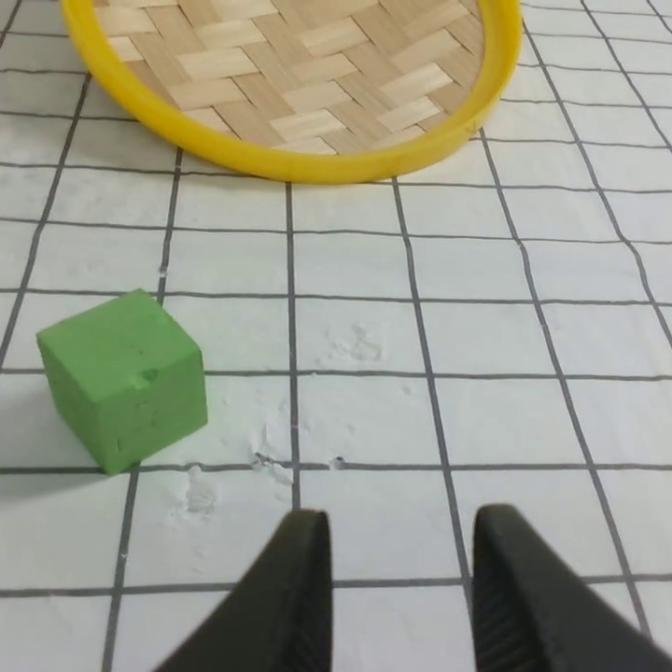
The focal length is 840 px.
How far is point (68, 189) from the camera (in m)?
0.349
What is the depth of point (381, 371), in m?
0.293
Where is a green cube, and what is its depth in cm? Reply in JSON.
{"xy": [122, 360], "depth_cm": 23.8}
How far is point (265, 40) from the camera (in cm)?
41.4
